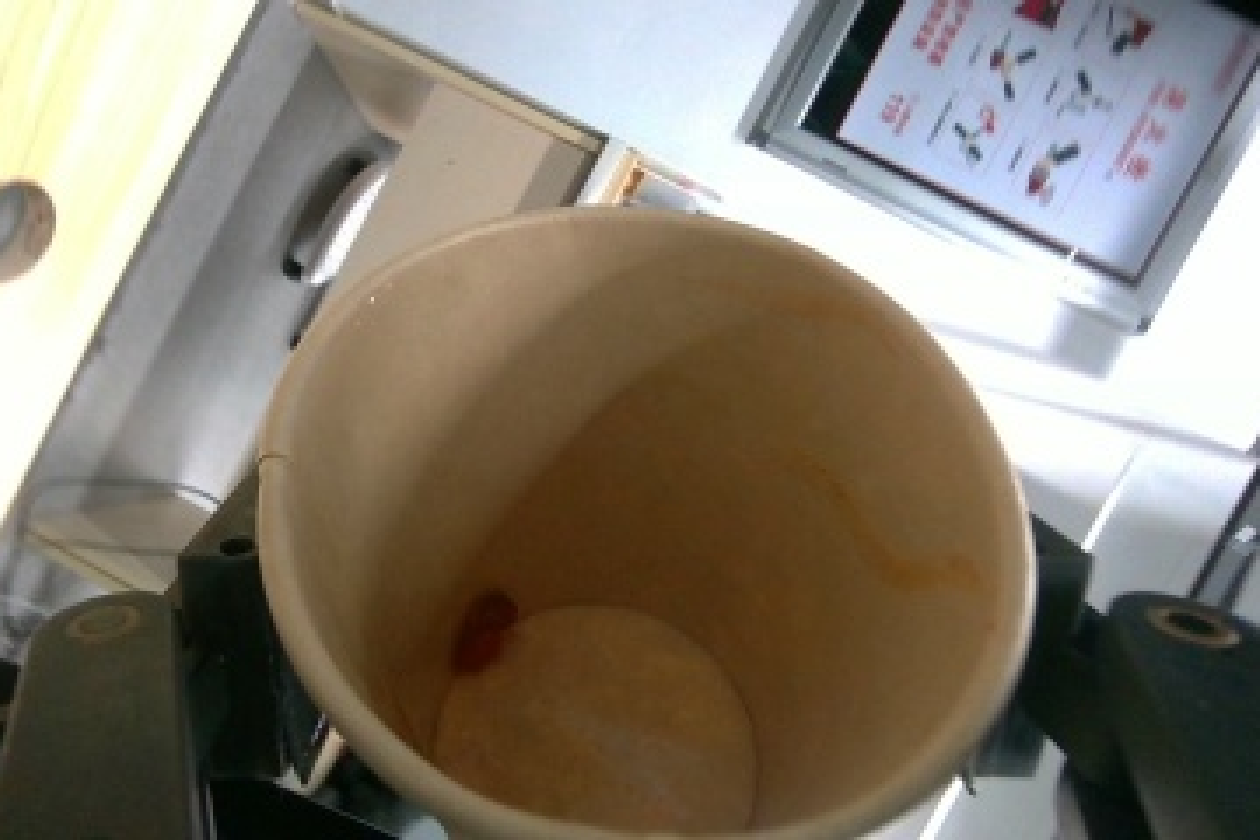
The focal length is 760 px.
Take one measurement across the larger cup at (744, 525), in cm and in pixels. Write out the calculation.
Physical span: about 7.0 cm
Endpoints: (260, 525), (1023, 525)
Span in pixels = 1023 - 260 = 763 px
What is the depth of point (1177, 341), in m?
1.366
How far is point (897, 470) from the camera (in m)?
0.087
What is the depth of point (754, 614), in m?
0.131
